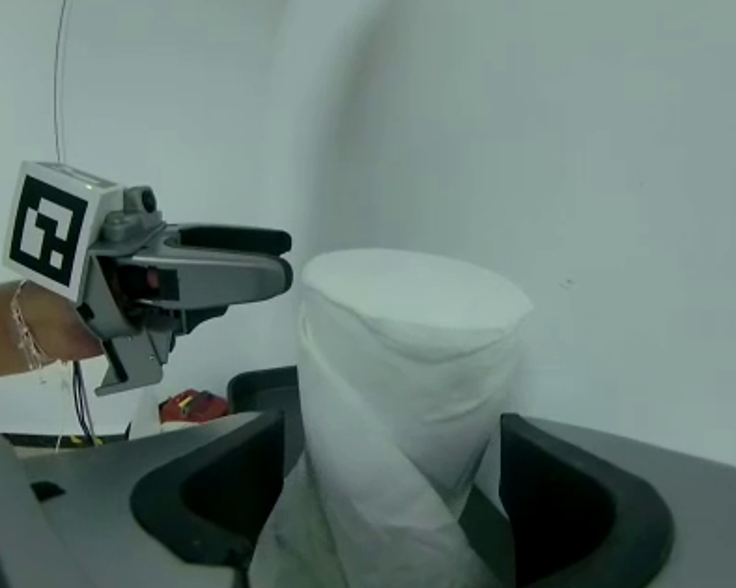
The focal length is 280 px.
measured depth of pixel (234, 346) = 57 cm
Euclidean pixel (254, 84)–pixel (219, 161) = 28 cm
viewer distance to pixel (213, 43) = 66 cm
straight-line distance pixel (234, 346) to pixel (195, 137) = 62 cm
